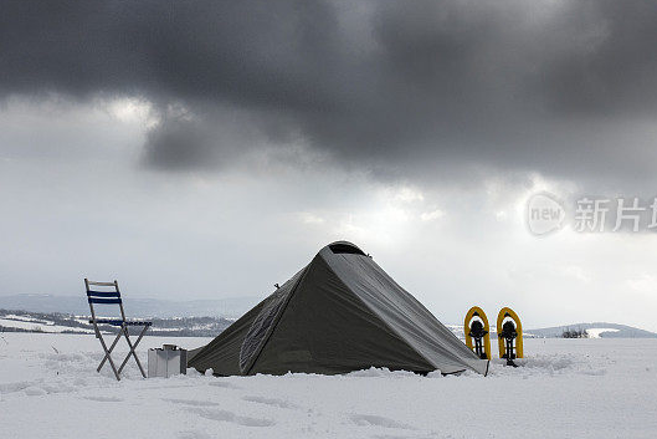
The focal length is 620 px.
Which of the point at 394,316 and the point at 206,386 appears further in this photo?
the point at 394,316

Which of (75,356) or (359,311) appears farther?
(75,356)

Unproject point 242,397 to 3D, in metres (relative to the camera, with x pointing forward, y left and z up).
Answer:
(5.22, 0.72, -1.50)

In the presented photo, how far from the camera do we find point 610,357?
37.2ft

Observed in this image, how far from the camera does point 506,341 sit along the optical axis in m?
10.3

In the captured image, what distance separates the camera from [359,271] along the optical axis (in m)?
8.48

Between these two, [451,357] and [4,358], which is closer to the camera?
[451,357]

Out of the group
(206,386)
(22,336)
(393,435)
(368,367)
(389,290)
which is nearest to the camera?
(393,435)

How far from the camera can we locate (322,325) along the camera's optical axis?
7.57 m

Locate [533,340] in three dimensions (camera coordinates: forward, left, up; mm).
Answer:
(22886, -7431, -4398)

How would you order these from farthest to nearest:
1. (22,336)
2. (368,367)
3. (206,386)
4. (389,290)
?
(22,336), (389,290), (368,367), (206,386)

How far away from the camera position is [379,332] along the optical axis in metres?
7.40

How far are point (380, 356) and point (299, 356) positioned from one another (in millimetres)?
954

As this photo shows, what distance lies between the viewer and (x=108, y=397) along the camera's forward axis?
5179mm

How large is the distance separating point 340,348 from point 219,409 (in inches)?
121

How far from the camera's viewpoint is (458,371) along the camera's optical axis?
7364 mm

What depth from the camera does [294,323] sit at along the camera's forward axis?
7.63 metres

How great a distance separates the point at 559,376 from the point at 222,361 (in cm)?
420

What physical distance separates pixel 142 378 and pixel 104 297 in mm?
1085

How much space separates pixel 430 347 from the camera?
7842 millimetres

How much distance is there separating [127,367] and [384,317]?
4069mm

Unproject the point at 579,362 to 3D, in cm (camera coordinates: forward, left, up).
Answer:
(964, -382, -219)

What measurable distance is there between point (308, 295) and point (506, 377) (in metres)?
2.52
